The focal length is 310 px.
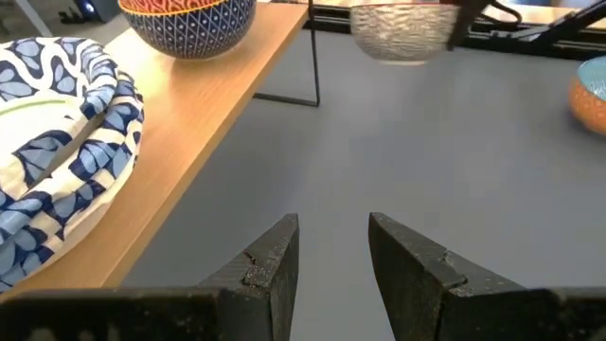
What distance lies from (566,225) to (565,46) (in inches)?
13.70

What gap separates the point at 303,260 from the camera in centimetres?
32.9

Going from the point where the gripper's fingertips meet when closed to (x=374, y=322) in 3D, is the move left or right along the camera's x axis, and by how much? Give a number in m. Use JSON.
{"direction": "right", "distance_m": 0.054}

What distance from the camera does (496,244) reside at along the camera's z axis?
0.31 metres

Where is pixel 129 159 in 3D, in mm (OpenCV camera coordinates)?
(-94, -7, 162)

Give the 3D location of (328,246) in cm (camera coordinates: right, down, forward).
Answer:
(2.4, 8.0, 33.5)

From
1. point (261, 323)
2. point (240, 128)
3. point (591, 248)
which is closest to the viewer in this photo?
point (261, 323)

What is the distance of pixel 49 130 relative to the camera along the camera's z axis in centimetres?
12.8

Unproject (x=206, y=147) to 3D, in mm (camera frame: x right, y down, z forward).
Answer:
(-74, -20, 229)

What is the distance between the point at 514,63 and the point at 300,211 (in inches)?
17.78

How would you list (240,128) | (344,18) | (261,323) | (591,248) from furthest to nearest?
1. (344,18)
2. (240,128)
3. (591,248)
4. (261,323)

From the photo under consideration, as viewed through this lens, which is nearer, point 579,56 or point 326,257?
point 326,257

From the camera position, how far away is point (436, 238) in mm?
326

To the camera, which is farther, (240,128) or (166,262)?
(240,128)

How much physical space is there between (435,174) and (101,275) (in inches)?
13.76

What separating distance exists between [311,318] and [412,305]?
24.4 centimetres

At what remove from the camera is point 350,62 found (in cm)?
56.8

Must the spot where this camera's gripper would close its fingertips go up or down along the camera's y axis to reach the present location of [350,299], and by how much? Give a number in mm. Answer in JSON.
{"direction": "down", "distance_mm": 104}

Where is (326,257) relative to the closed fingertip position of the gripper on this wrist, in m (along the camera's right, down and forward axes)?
(0.012, 0.070, 0.219)

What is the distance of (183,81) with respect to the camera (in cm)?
28.3

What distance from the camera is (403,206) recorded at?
13.97 inches

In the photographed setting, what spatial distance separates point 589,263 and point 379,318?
210 millimetres

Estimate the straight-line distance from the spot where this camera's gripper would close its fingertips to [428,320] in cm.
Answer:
4.9

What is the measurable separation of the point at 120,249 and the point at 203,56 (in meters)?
0.19

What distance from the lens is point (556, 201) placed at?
13.30 inches

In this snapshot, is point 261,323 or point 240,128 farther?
point 240,128

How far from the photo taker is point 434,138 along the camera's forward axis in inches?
16.45
